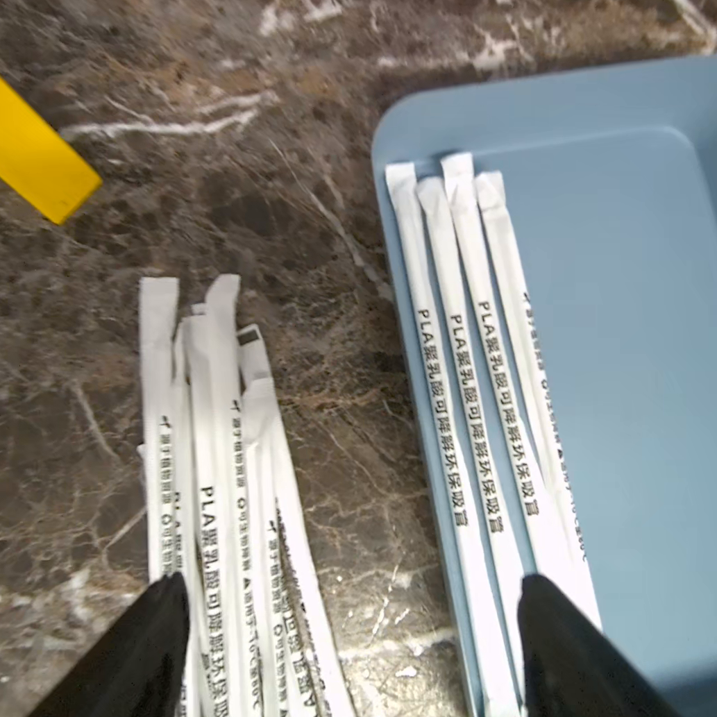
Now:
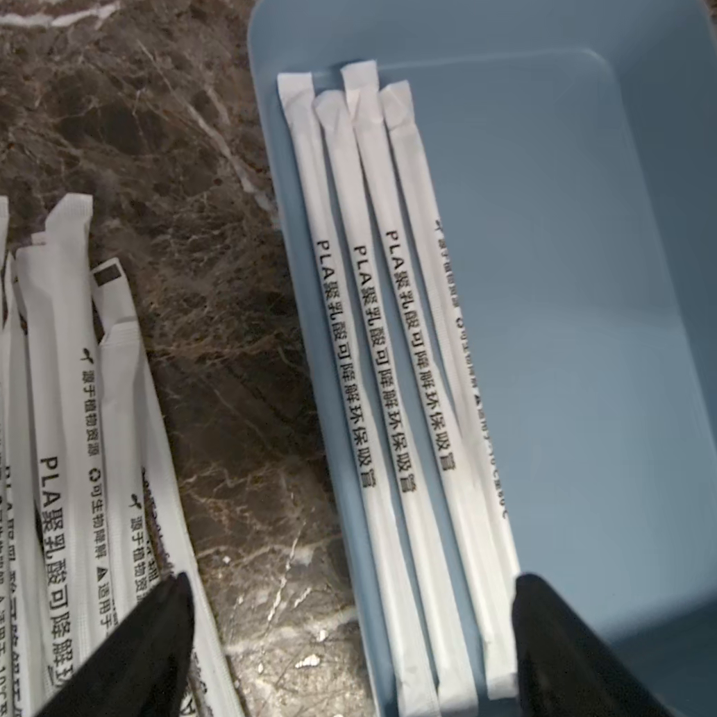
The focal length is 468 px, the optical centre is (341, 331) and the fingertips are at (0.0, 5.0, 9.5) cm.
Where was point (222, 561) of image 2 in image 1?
[335, 579]
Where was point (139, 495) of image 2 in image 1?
[274, 522]
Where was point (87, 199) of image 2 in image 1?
[236, 278]
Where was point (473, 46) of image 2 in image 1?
[561, 132]
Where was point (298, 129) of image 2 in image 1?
[403, 212]
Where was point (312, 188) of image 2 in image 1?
[415, 264]
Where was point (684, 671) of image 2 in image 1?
out of view
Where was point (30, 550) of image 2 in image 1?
[193, 560]
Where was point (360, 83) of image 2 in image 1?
[457, 172]
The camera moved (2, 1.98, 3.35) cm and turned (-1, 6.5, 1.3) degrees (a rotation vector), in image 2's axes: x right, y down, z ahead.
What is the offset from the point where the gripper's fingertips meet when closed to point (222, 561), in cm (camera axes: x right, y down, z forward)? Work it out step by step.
Match in image 1: (335, 579)
Lens distortion: small
With the camera's turn undone = (335, 579) rotated by (1, -6.5, -1.3) degrees = (287, 571)
Disparity in x = 287 - 222 = 65 px
Pixels from centre = 287 - 341 = -54 px
Depth = (focal length * move right - pixels from centre * move ahead) / disparity = (468 * 2 - (-54) * 3.35) / 65 = (936 - (-180.9)) / 65 = 1116.9 / 65 = 17.2 cm
Right of the camera ~ -4.4 cm
Down from the camera ~ 7.9 cm
Offset = (right, down, depth) - fingertips = (-4.4, 7.9, 17.2) - (0.0, 5.0, 9.5) = (-4.4, 2.9, 7.7) cm
Between the fingers? no
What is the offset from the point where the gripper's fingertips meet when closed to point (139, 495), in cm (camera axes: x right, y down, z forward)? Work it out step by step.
Match in image 1: (274, 522)
Lens distortion: small
With the camera's turn undone = (274, 522) rotated by (1, -6.5, -1.3) degrees = (224, 519)
Disparity in x = 224 - 139 = 85 px
Pixels from centre = 224 - 341 = -117 px
Depth = (focal length * move right - pixels from centre * move ahead) / disparity = (468 * 2 - (-117) * 3.35) / 85 = (936 - (-391.95)) / 85 = 1327.95 / 85 = 15.6 cm
Right of the camera ~ -6.7 cm
Down from the camera ~ 5.1 cm
Offset = (right, down, depth) - fingertips = (-6.7, 5.1, 15.6) - (0.0, 5.0, 9.5) = (-6.7, 0.1, 6.1) cm
Between the fingers? no
